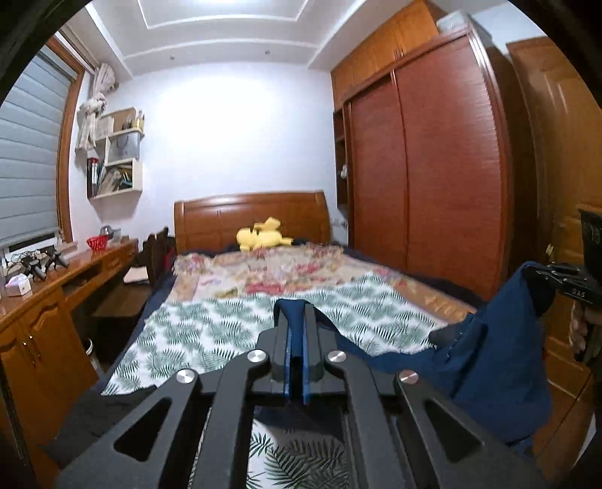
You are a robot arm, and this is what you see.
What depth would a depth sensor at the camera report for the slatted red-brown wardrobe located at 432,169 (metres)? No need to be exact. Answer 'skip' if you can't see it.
1.1 m

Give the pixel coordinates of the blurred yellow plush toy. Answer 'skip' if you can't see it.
263,237

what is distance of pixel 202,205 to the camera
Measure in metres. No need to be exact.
2.0 m

